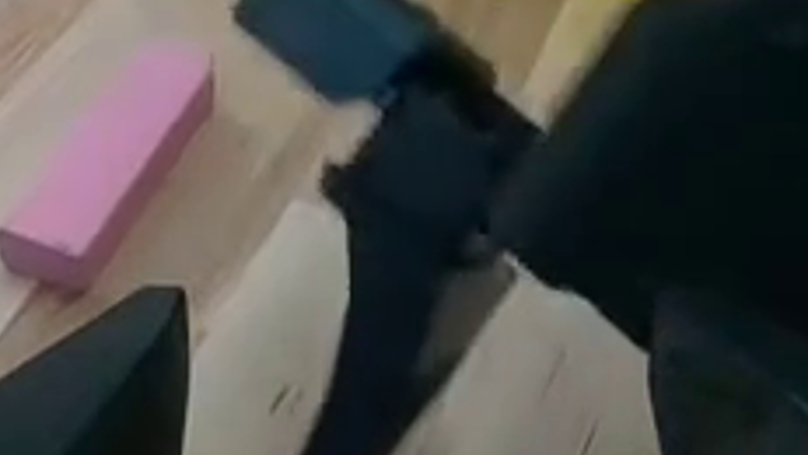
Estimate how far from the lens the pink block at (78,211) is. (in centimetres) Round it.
27 centimeters from the camera.

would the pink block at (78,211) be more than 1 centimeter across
Yes

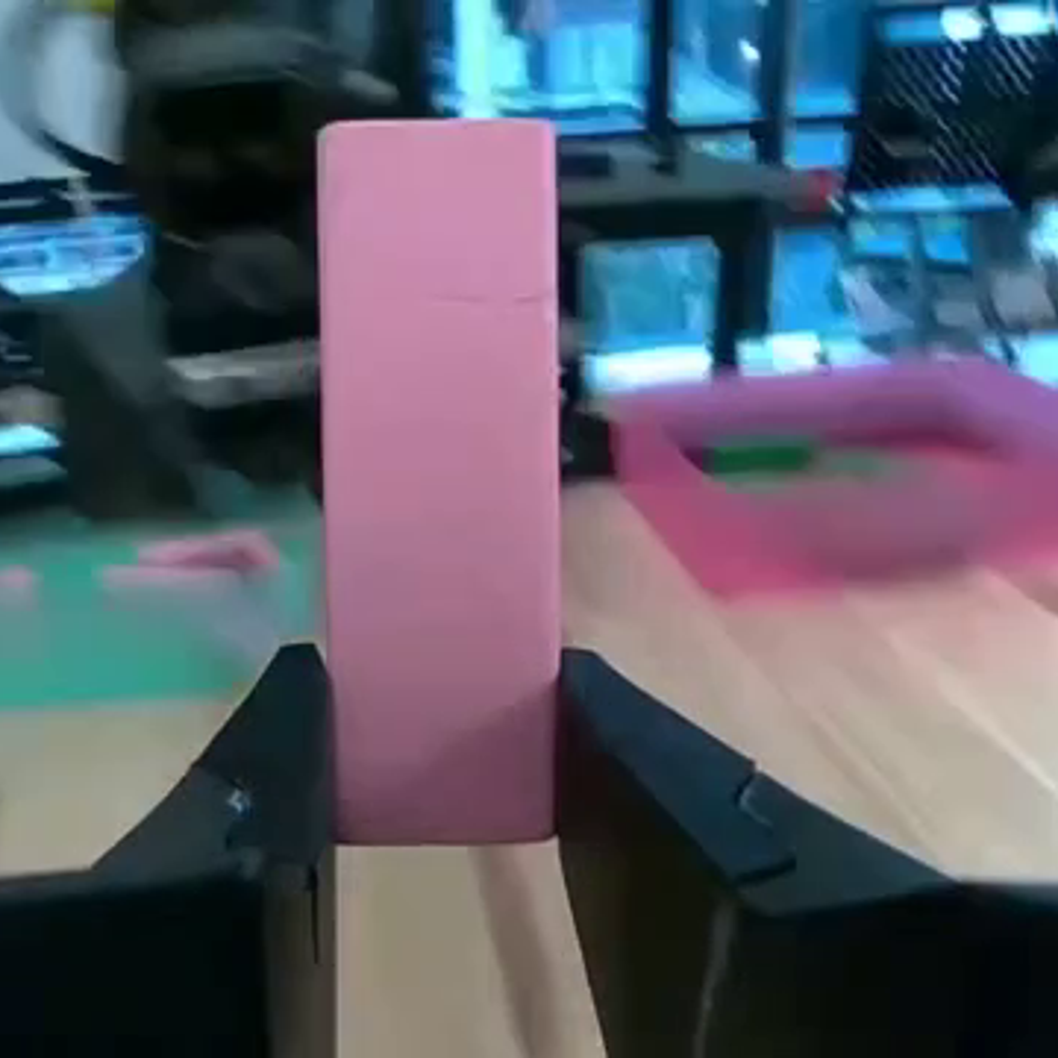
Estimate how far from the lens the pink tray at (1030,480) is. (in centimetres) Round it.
49 centimeters from the camera.

